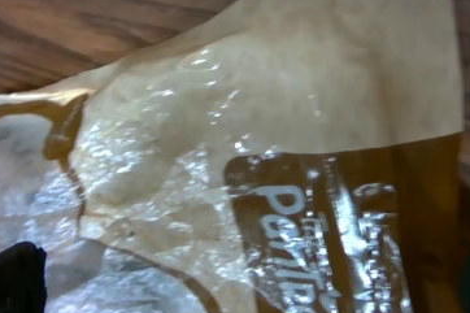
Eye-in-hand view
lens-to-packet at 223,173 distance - 5 in.
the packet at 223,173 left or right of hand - Left.
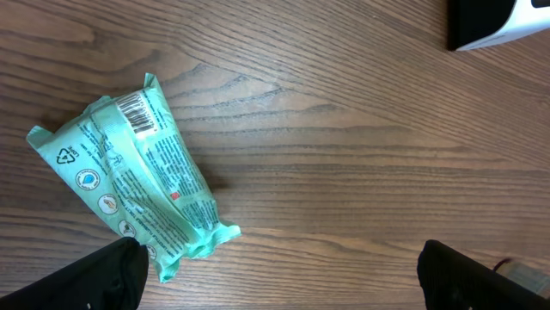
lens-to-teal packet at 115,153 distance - 6 in.
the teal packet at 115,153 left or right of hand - Left.
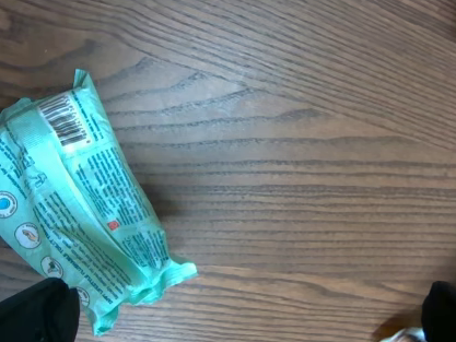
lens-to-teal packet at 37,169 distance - 6 in.
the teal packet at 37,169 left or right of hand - Left.
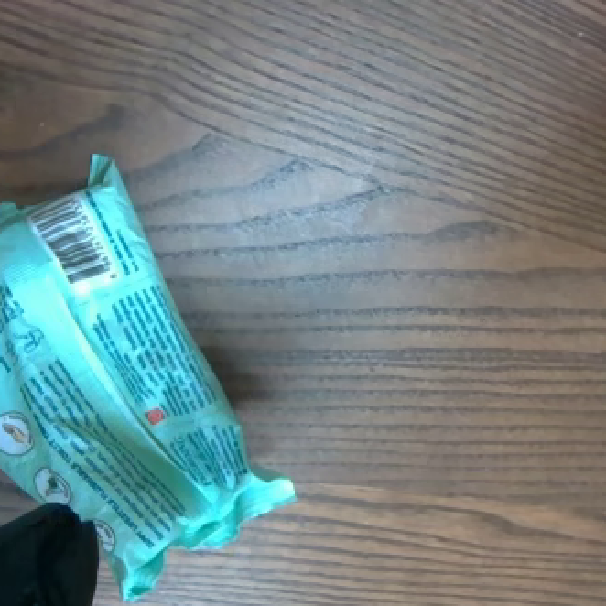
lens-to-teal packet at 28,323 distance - 6 in.
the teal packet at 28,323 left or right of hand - Left.
